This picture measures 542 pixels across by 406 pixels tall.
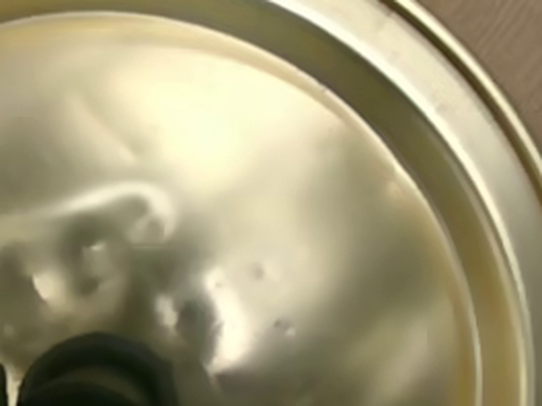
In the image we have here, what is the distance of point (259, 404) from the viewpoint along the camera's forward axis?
142mm

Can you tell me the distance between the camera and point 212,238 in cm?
14.2

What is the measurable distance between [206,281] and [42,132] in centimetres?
3.9

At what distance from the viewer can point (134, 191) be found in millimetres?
140

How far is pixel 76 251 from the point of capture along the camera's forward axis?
13.8 cm

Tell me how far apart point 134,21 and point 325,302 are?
0.197ft

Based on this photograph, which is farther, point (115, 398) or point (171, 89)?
point (171, 89)

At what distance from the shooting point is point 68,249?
0.138 meters

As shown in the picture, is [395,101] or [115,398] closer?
[115,398]

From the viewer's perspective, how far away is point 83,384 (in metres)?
0.112

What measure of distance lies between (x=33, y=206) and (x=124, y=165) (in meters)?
0.018

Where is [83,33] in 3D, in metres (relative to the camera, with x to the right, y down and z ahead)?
(-0.033, -0.030, 0.138)

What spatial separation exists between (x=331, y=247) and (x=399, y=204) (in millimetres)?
14

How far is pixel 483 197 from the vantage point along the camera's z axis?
13.8 centimetres

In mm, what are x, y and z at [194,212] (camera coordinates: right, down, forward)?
(-14, 2, 141)

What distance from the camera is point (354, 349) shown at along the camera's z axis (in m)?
0.145

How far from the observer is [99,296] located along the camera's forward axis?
0.138 meters

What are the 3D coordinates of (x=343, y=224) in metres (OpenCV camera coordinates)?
(0.012, 0.004, 0.144)

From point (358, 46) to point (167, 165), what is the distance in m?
0.038

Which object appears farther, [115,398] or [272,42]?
[272,42]
